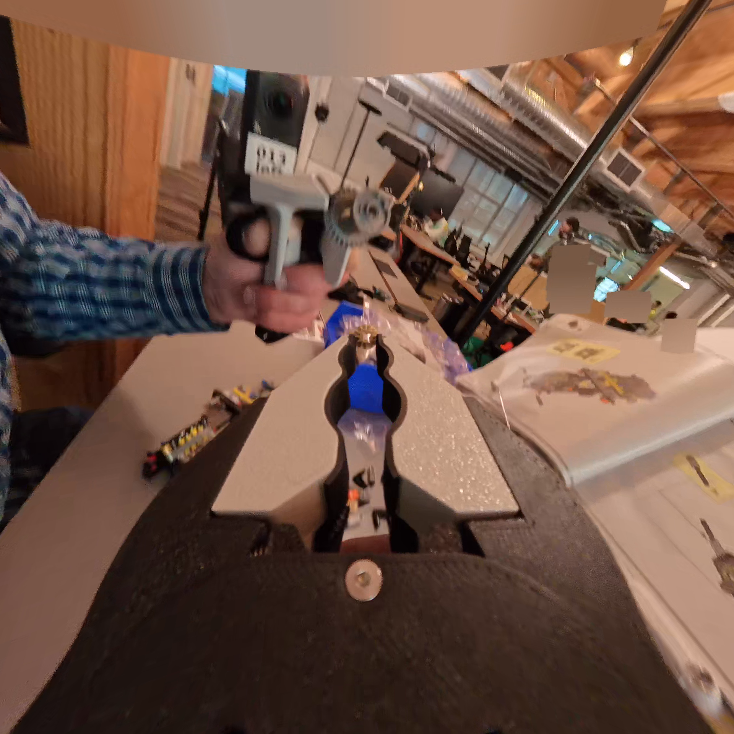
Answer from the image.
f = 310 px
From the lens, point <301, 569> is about 5.1 cm away.
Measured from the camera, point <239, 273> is 24.2 cm away.
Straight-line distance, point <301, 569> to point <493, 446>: 5.3 cm.
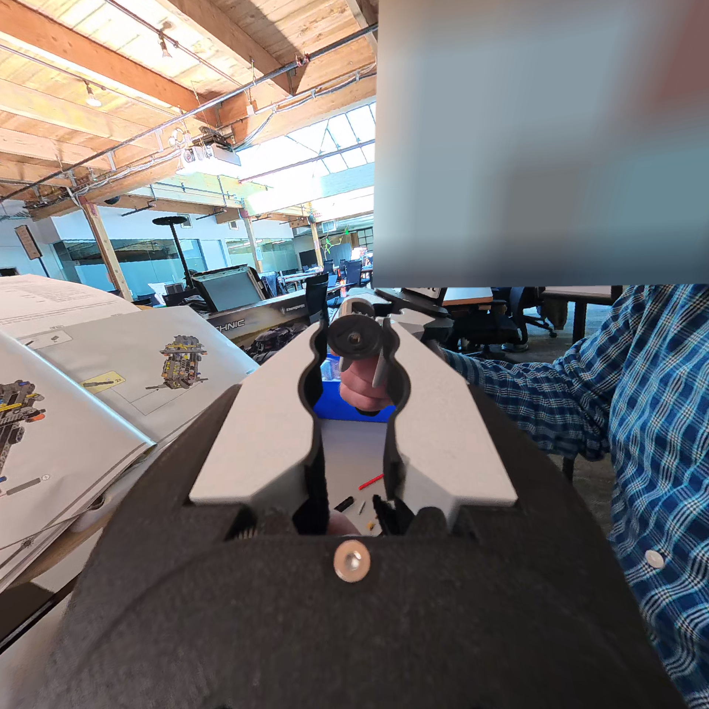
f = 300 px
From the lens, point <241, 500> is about 6.2 cm away.
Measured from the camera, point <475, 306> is 214.2 cm away.
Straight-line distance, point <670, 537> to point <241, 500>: 32.6 cm.
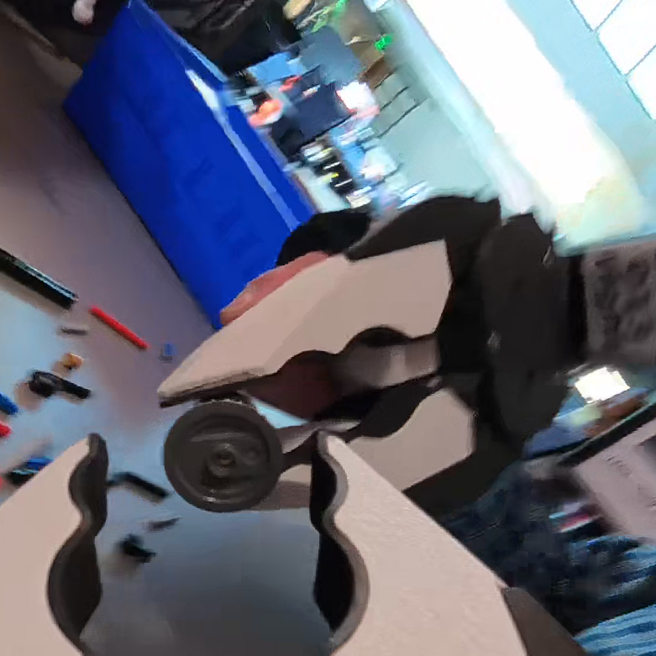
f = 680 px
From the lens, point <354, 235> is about 23.0 cm away.
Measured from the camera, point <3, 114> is 49.4 cm away.
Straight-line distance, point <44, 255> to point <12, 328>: 9.7 cm.
